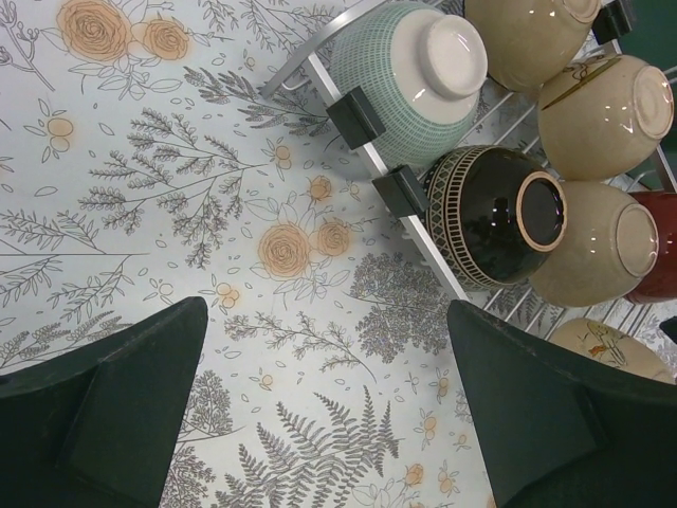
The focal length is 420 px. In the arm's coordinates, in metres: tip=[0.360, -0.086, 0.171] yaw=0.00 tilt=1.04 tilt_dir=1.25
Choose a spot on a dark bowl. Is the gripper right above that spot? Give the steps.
Dark bowl: pixel (494, 219)
Where the gripper would land: (223, 299)
Gap right in the image ≈ 0.146 m
Gap up in the image ≈ 0.052 m
Image right, in the arm's axes = (cos(yaw), sin(yaw)) = (cos(0.00), sin(0.00)) = (1.000, 0.000)
Image up, in the arm's axes = (-sin(yaw), cos(yaw)) = (0.000, 1.000)
Move = gap right × image right + gap up × image up = 0.146 × (1.000, 0.000) + 0.052 × (0.000, 1.000) = (0.146, 0.052) m
Target = tip + move = (0.360, -0.086) + (0.146, 0.052) = (0.506, -0.034) m
Distance to move = √(0.146² + 0.052²) = 0.155 m
Lined up (within 0.02 m)? 0.155 ≥ 0.02, so no
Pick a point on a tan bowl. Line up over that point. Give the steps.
Tan bowl: pixel (600, 343)
Where the gripper would land: (223, 299)
Gap right in the image ≈ 0.290 m
Gap up in the image ≈ -0.036 m
Image right, in the arm's axes = (cos(yaw), sin(yaw)) = (cos(0.00), sin(0.00)) = (1.000, 0.000)
Image up, in the arm's axes = (-sin(yaw), cos(yaw)) = (0.000, 1.000)
Move = gap right × image right + gap up × image up = 0.290 × (1.000, 0.000) + (-0.036) × (0.000, 1.000) = (0.290, -0.036) m
Target = tip + move = (0.360, -0.086) + (0.290, -0.036) = (0.650, -0.122) m
Distance to move = √(0.290² + (-0.036)²) = 0.292 m
Already lined up (within 0.02 m)? 0.292 ≥ 0.02, so no
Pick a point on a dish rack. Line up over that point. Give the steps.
Dish rack: pixel (304, 64)
Where the gripper would land: (223, 299)
Gap right in the image ≈ 0.026 m
Gap up in the image ≈ 0.139 m
Image right, in the arm's axes = (cos(yaw), sin(yaw)) = (cos(0.00), sin(0.00)) = (1.000, 0.000)
Image up, in the arm's axes = (-sin(yaw), cos(yaw)) = (0.000, 1.000)
Move = gap right × image right + gap up × image up = 0.026 × (1.000, 0.000) + 0.139 × (0.000, 1.000) = (0.026, 0.139) m
Target = tip + move = (0.360, -0.086) + (0.026, 0.139) = (0.386, 0.053) m
Distance to move = √(0.026² + 0.139²) = 0.141 m
Already lined up (within 0.02 m)? 0.141 ≥ 0.02, so no
